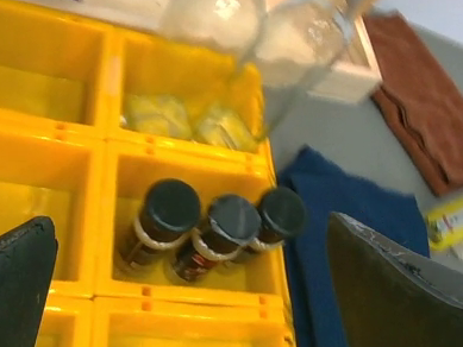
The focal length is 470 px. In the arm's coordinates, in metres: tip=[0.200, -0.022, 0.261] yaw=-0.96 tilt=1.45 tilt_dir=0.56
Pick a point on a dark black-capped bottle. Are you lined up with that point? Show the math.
Dark black-capped bottle: pixel (281, 209)
Where the gripper would land if lowered straight down: (85, 337)
Gap right in the image ≈ 0.129 m
Gap up in the image ≈ 0.097 m
Image right, in the arm's axes = (cos(yaw), sin(yaw)) = (cos(-0.96), sin(-0.96)) = (0.574, -0.819)
Image up, in the arm's axes = (-sin(yaw), cos(yaw)) = (0.819, 0.574)
Move = gap right * image right + gap up * image up = 0.129 * (0.574, -0.819) + 0.097 * (0.819, 0.574) = (0.153, -0.050) m
Target = tip + move = (0.200, -0.022) + (0.153, -0.050) = (0.353, -0.072) m
Length of the move = sqrt(0.153^2 + (-0.050)^2) = 0.161 m
Lined up (within 0.02 m)? 0.161 >= 0.02, so no
